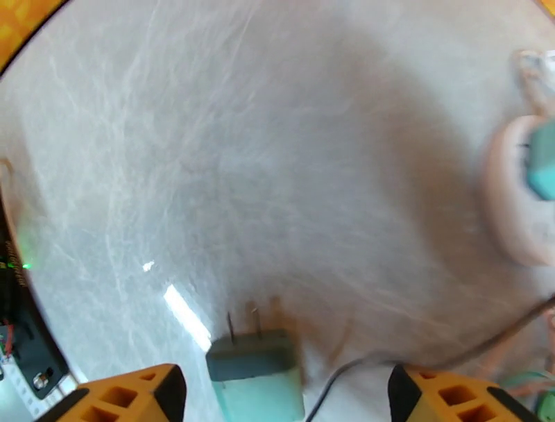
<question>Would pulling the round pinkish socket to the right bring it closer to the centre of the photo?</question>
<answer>no</answer>
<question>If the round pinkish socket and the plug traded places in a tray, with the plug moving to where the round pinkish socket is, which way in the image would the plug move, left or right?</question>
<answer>right</answer>
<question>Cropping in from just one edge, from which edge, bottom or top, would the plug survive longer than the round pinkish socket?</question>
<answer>top</answer>
